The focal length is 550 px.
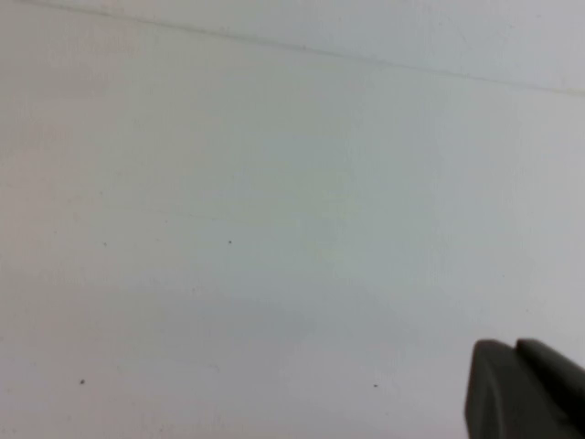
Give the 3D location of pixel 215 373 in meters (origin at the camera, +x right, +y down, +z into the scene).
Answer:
(-0.037, 0.070, 0.275)

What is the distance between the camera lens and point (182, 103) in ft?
1.482

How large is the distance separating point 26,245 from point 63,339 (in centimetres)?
6.9

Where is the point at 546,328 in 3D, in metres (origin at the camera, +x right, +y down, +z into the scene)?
(0.158, 0.060, 0.347)

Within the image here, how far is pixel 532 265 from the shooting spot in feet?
1.276

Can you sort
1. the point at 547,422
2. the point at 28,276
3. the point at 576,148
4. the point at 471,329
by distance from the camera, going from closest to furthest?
1. the point at 547,422
2. the point at 28,276
3. the point at 471,329
4. the point at 576,148

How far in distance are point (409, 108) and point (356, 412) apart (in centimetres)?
33.2

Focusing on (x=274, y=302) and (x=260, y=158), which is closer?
(x=274, y=302)

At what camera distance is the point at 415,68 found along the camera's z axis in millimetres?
586

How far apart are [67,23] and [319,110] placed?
0.804 ft

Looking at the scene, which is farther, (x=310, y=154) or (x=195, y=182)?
(x=310, y=154)

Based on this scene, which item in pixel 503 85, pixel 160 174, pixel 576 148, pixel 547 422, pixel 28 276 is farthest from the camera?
pixel 503 85

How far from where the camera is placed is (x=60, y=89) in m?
0.431

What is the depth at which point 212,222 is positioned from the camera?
35.5 centimetres

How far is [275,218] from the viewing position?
1.217 feet

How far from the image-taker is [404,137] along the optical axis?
48.3cm

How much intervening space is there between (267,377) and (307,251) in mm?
99

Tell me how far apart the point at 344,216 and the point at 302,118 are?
12.4cm

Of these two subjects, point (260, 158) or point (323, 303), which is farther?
point (260, 158)

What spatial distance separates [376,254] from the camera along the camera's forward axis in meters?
0.365

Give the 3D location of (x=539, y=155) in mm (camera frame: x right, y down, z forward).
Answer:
(225, -68, 505)

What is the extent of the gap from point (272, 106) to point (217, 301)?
225 mm

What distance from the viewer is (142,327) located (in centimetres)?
28.6
